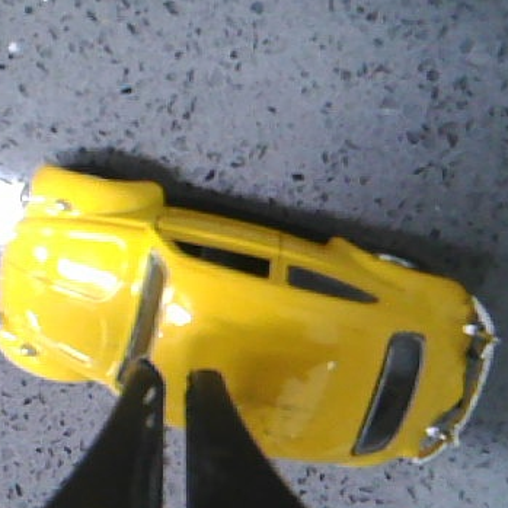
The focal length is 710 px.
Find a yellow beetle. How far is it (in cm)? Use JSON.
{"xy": [352, 354], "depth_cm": 13.5}
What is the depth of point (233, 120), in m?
0.162
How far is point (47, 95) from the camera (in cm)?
16.6
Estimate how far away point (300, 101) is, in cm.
16.0
